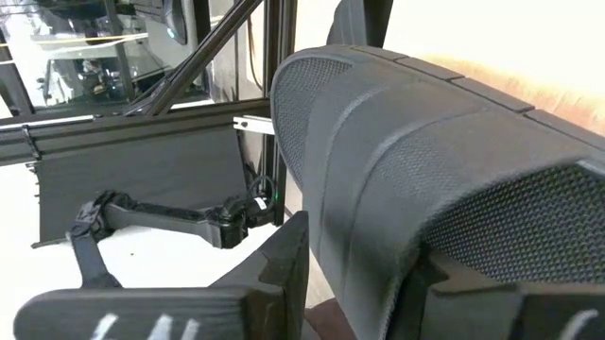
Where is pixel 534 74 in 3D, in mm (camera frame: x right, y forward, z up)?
(85, 113, 36)

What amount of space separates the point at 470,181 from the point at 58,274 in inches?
125.64

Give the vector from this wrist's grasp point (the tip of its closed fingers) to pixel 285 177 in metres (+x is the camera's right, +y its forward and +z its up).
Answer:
(-0.061, 0.545, 0.002)

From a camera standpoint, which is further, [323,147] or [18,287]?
[18,287]

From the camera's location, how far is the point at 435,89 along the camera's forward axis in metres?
0.099

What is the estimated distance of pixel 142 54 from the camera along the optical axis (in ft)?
10.078

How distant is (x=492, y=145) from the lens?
3.07 inches

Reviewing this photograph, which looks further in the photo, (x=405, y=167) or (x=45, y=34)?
(x=45, y=34)

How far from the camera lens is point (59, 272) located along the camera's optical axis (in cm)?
240.7

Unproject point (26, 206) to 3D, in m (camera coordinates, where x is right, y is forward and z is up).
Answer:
(-2.418, 2.599, -0.317)

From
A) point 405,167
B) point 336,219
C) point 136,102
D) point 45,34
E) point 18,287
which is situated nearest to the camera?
point 405,167

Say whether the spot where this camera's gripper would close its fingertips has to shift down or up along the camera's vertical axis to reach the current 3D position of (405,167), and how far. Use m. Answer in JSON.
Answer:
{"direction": "up", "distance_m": 0.019}

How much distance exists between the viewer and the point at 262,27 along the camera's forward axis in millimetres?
539

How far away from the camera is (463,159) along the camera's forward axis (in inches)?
3.01

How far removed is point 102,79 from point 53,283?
189.2cm

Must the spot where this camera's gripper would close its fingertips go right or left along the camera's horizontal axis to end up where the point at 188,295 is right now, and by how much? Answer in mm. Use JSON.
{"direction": "left", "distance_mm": 24}

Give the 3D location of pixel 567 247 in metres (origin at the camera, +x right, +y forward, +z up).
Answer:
(0.080, 0.094, -0.024)

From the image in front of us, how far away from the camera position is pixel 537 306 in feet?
0.113

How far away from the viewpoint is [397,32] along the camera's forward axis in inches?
6.22

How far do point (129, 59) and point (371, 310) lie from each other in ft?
11.957

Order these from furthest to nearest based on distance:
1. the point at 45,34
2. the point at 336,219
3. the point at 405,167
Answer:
1. the point at 45,34
2. the point at 336,219
3. the point at 405,167

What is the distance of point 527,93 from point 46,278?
322.2 centimetres

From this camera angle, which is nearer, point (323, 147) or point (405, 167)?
point (405, 167)

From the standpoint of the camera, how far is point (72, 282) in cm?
238.8

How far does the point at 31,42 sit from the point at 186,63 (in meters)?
3.217

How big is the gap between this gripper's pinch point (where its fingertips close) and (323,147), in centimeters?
2.7

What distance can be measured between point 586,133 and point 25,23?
363.1cm
